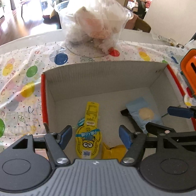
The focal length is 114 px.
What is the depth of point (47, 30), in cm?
165.7
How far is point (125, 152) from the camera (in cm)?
21.0
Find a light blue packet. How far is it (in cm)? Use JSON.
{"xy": [144, 114], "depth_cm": 22.7}
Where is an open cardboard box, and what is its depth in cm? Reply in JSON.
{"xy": [104, 78], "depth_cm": 23.5}
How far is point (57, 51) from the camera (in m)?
0.341
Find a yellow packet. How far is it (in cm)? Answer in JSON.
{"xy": [113, 151], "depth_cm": 20.9}
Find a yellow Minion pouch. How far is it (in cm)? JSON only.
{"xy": [88, 135], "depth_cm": 22.3}
